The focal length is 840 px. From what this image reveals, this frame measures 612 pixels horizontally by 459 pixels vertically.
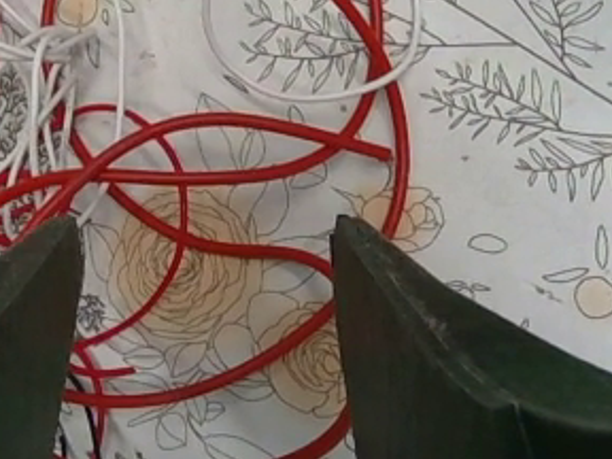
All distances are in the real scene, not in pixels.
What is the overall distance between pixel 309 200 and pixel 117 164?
0.171 ft

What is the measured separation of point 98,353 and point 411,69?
108 mm

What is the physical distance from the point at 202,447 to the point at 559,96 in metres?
0.121

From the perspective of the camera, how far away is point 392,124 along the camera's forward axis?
20.6cm

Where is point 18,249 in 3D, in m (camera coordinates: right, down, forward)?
(-0.043, 0.003, 0.123)

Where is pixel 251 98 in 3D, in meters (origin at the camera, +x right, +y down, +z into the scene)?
(-0.014, -0.034, 0.213)

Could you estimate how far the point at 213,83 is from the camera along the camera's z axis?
21.5 cm

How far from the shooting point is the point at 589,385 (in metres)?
0.081

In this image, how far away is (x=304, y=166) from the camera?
20.2 cm

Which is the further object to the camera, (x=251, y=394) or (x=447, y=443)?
(x=251, y=394)

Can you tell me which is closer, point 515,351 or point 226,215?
point 515,351

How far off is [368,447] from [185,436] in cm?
10.4

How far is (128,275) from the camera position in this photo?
0.218 m

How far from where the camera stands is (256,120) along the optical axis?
186 mm

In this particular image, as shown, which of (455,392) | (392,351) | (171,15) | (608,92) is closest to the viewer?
(455,392)

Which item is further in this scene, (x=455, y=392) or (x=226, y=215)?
(x=226, y=215)

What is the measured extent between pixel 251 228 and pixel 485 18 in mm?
77

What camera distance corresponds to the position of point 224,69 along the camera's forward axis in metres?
0.215

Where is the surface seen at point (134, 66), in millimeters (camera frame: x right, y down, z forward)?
(-46, -44, 219)

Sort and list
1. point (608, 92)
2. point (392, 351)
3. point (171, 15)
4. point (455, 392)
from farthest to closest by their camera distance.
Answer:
point (171, 15)
point (608, 92)
point (392, 351)
point (455, 392)

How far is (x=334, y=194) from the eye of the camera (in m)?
0.208

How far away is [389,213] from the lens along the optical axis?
0.204 m

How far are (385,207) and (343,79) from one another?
33 millimetres
